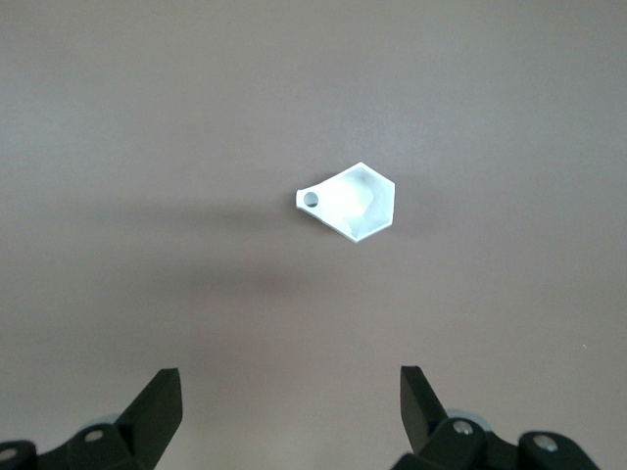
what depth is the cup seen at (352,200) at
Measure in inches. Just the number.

20

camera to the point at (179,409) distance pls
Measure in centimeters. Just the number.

15

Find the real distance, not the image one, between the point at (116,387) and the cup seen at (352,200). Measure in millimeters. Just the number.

460

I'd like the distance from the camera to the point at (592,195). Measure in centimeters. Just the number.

51

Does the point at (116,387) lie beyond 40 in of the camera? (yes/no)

no

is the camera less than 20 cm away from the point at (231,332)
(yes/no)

no

